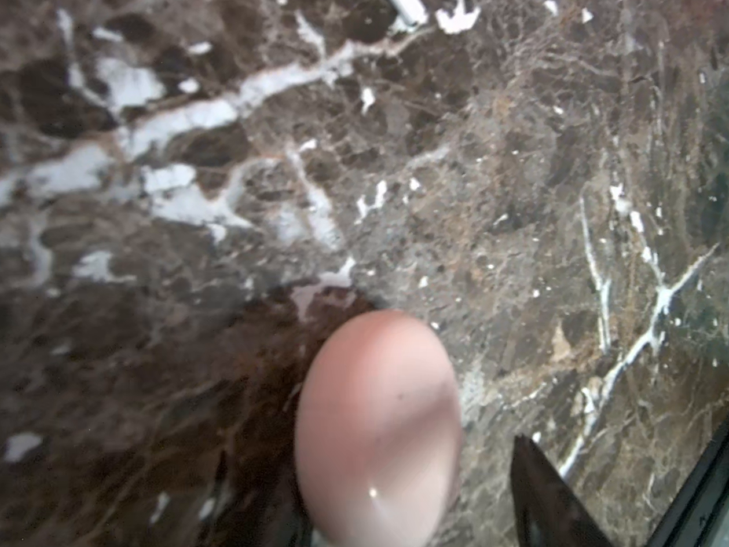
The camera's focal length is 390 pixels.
Which is nearer to us in this shot, pixel x=72, y=221 or pixel x=402, y=204?
[A] pixel x=402, y=204 [B] pixel x=72, y=221
B
Could you check which is nearer to the camera, pixel x=162, y=341 or pixel x=536, y=166?
[A] pixel x=536, y=166 [B] pixel x=162, y=341
B
What's the depth of pixel x=136, y=47 in this frame?
[A] 81 mm [B] 28 mm [C] 40 mm [D] 57 mm
A
For this image, determine the depth of pixel x=84, y=502.
[A] 84 mm [B] 164 mm
A
Depth estimate for pixel x=29, y=85, please.
[A] 74 mm [B] 41 mm
A
